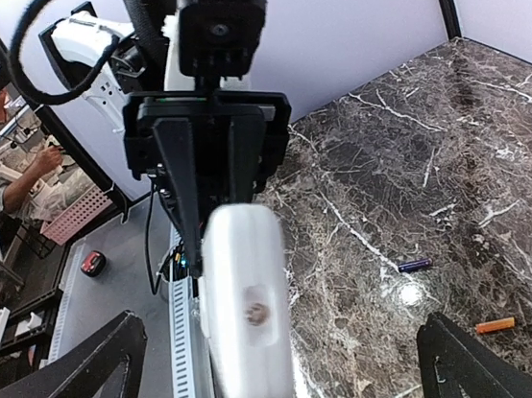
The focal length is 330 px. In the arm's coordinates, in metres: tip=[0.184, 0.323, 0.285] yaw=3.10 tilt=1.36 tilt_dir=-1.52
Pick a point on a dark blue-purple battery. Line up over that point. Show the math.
Dark blue-purple battery: at (420, 264)
Where the gripper would land: (283, 335)
Gap right in the picture ≈ 0.061 m
Gap up in the picture ≈ 0.173 m
Picture right, in the arm's axes = (cos(yaw), sin(yaw)) = (cos(3.10), sin(3.10)) = (-0.999, 0.042)
Picture up, in the arm's axes = (-sin(yaw), cos(yaw)) = (-0.042, -0.999)
Move = gap right × picture right + gap up × picture up = 0.061 × (-0.999, 0.042) + 0.173 × (-0.042, -0.999) = (-0.068, -0.170) m
Target = tip + move = (0.184, 0.323) + (-0.068, -0.170) = (0.116, 0.153) m
Length of the move = √((-0.068)² + (-0.170)²) = 0.183 m
Lined up before moving (within 0.02 m)? 0.183 ≥ 0.02, so no
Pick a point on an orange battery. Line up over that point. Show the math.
Orange battery: at (505, 323)
Where the gripper would land: (283, 335)
Gap right in the picture ≈ 0.132 m
Gap up in the picture ≈ 0.064 m
Picture right, in the arm's axes = (cos(yaw), sin(yaw)) = (cos(3.10), sin(3.10)) = (-0.999, 0.042)
Picture up, in the arm's axes = (-sin(yaw), cos(yaw)) = (-0.042, -0.999)
Move = gap right × picture right + gap up × picture up = 0.132 × (-0.999, 0.042) + 0.064 × (-0.042, -0.999) = (-0.135, -0.058) m
Target = tip + move = (0.184, 0.323) + (-0.135, -0.058) = (0.049, 0.265) m
Length of the move = √((-0.135)² + (-0.058)²) = 0.147 m
Lined up before moving (within 0.02 m)? 0.147 ≥ 0.02, so no
